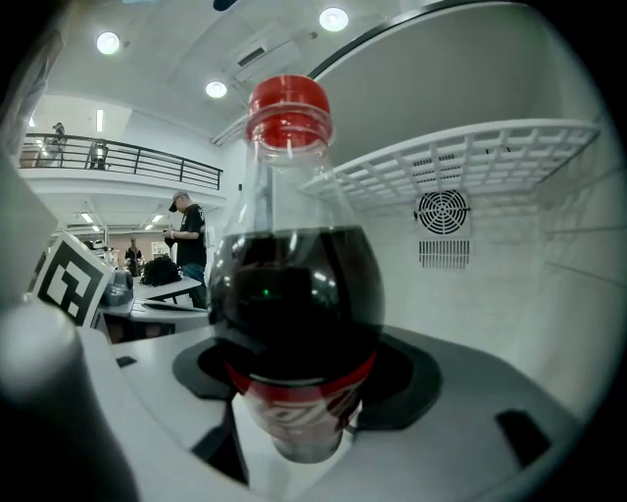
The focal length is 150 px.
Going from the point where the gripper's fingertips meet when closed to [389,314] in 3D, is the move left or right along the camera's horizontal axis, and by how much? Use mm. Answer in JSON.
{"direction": "right", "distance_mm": 176}

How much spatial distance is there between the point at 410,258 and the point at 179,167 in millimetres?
5191

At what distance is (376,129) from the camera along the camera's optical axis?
0.194m

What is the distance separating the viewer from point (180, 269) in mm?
1269

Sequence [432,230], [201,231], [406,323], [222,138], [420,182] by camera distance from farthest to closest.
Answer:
1. [222,138]
2. [201,231]
3. [406,323]
4. [432,230]
5. [420,182]

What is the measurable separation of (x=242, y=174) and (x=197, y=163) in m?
1.490

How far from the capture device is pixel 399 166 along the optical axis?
5.98 inches

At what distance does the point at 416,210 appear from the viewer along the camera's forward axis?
22.2cm

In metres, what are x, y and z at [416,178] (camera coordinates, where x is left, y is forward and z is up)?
(-0.159, 0.171, 0.101)

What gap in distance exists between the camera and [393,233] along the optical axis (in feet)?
0.855

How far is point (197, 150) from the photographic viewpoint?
11.278 feet

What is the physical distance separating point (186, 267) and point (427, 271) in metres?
1.829

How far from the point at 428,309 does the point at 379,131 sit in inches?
12.76

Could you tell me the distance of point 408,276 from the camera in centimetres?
24.3

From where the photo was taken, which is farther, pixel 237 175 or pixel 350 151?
pixel 237 175

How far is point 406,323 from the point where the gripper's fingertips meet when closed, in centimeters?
25.8

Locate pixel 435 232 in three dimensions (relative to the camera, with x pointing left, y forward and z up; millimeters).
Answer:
(-219, 202, 28)

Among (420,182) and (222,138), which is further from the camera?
(222,138)

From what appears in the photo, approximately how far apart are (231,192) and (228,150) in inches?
65.32

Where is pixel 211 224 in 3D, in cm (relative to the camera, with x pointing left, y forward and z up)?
(320.7, 448.9, 86.4)

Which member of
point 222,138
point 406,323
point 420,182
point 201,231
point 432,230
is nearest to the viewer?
point 420,182

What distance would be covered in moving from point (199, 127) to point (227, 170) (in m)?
1.715

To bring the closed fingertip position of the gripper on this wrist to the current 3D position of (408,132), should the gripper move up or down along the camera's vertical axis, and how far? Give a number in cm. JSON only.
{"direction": "up", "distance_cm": 25.1}

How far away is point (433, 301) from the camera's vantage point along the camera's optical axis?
0.208 m

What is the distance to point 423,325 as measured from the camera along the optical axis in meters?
0.216

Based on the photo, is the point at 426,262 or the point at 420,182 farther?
the point at 426,262

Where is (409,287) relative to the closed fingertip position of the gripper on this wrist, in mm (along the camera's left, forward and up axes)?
(-201, 134, -19)
